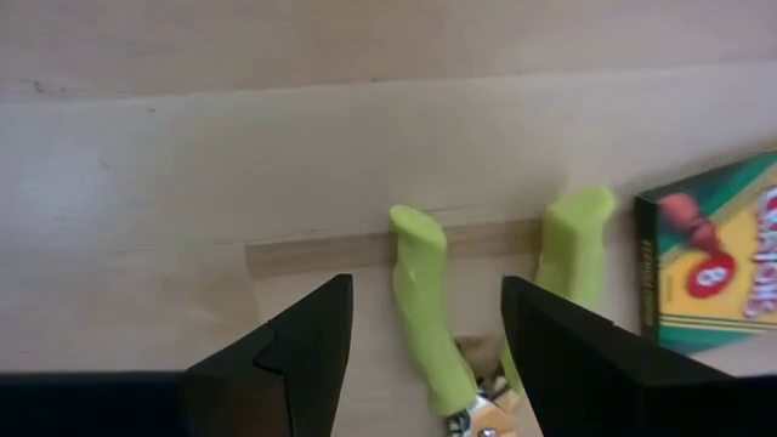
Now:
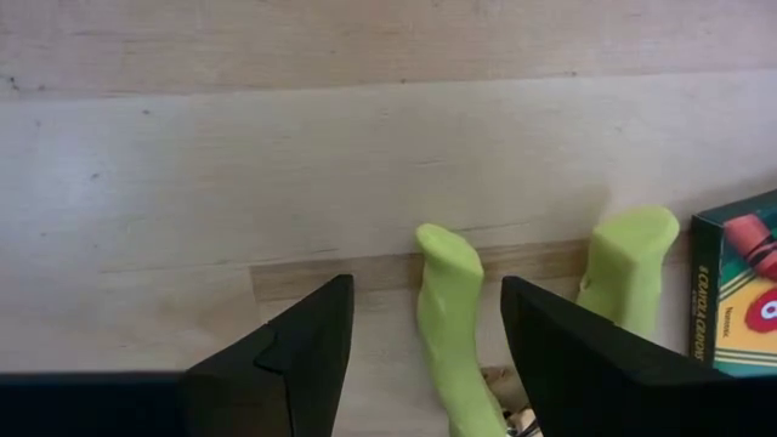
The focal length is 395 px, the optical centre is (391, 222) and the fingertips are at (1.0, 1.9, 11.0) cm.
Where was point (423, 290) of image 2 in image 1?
[398, 266]
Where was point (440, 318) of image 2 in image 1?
[411, 288]
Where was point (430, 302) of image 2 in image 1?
[405, 278]
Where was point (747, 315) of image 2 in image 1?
[685, 282]
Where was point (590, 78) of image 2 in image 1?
[535, 76]
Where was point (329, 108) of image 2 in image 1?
[311, 105]
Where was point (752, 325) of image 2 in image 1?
[691, 292]
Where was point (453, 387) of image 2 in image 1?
[430, 357]
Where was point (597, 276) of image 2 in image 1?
[552, 251]
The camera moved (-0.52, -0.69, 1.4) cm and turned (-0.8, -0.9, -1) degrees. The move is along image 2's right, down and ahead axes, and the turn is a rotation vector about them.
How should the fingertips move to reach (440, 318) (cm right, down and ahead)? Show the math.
Same point in image 1: (411, 288)
Lens distortion: small
With the camera's turn undone = (411, 288) rotated by (0.8, 0.9, 1) degrees = (416, 283)
Disparity in y = 283 - 318 = -35 px
Pixels from centre = 283 - 222 = 61 px
Depth = (focal length * move down - pixels from centre * move ahead) / disparity = (395 * (-0.69) - 61 * 1.4) / (-35) = (-272.55 - 85.4) / (-35) = -357.95 / (-35) = 10.2 cm
Right of the camera = (x - centre x) * depth / focal length = (440 - 391) * 10.2 / 395 = 1.3 cm
Down from the camera = (y - centre y) * depth / focal length = (318 - 222) * 10.2 / 395 = 2.5 cm
Offset = (right, down, depth) - fingertips = (1.3, 2.5, 10.2) - (1.0, 1.9, 11.0) = (0.3, 0.6, -0.8) cm
Is that point where the fingertips would close? yes
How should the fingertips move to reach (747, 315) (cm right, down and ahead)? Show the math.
Same point in image 1: (685, 282)
Lens distortion: small
With the camera's turn undone = (685, 282) rotated by (0.8, 0.9, 1) degrees = (693, 282)
Disparity in x = 693 - 747 = -54 px
Pixels from centre = 693 - 391 = 302 px
Depth = (focal length * move right - pixels from centre * move ahead) / disparity = (395 * (-0.52) - 302 * 1.4) / (-54) = (-205.4 - 422.8) / (-54) = -628.2 / (-54) = 11.6 cm
Right of the camera: about 10.6 cm
Down from the camera: about 2.8 cm
Offset = (right, down, depth) - fingertips = (10.6, 2.8, 11.6) - (1.0, 1.9, 11.0) = (9.6, 0.9, 0.6) cm
Is that point where the fingertips would close? no
